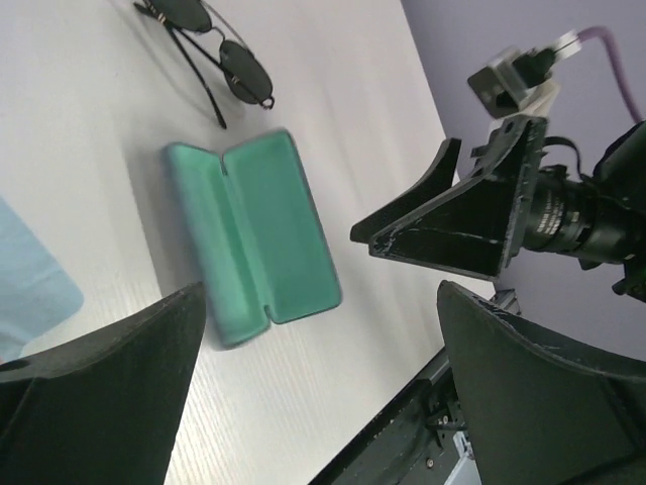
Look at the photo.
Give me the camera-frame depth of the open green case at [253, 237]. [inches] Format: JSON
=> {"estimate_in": 12.6}
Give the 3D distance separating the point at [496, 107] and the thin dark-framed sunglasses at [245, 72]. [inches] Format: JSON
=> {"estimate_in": 8.6}
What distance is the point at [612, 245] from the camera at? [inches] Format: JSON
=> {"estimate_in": 10.8}
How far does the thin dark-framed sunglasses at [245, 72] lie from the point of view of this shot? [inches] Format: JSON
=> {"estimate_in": 14.1}
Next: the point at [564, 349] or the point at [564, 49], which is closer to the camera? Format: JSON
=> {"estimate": "point at [564, 349]"}
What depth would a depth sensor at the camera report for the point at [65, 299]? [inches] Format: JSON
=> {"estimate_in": 9.9}
